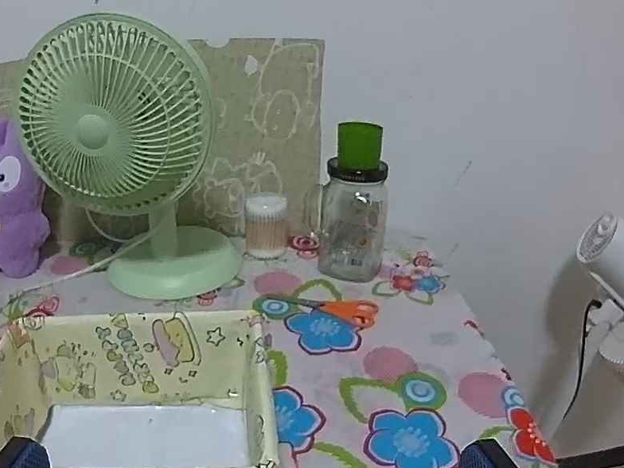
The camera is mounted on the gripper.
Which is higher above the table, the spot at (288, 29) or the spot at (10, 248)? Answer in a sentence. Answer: It's the spot at (288, 29).
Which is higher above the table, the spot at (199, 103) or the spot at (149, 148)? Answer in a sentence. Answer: It's the spot at (199, 103).
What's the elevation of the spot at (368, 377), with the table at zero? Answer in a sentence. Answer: Its height is 0.0 cm.
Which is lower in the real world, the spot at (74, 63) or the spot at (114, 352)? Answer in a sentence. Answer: It's the spot at (114, 352).
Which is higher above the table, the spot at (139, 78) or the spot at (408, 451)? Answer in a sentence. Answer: It's the spot at (139, 78).
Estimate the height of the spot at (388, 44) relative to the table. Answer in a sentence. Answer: Its height is 28.1 cm.
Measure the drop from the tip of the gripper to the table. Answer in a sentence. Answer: The drop is 19.8 cm.
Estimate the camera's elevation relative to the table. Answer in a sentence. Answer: The camera is at 29.8 cm.
